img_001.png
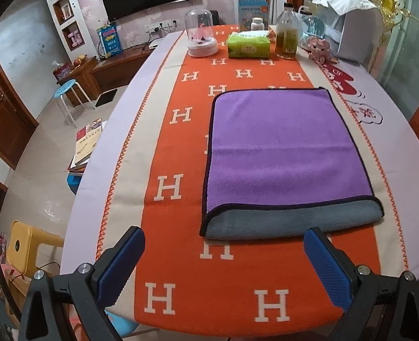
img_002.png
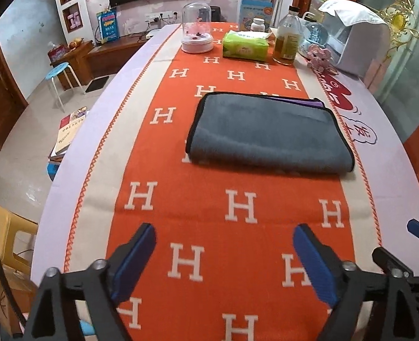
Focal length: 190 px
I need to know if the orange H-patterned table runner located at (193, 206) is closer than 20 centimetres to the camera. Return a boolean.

false

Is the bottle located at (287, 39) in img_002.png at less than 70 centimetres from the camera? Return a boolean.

true

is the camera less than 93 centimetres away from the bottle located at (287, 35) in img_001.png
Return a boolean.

true

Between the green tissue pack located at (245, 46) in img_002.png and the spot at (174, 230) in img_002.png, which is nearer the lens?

the spot at (174, 230) in img_002.png

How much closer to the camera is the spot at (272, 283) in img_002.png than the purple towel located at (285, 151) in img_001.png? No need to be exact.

10 centimetres

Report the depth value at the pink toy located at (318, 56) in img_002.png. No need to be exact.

46 centimetres

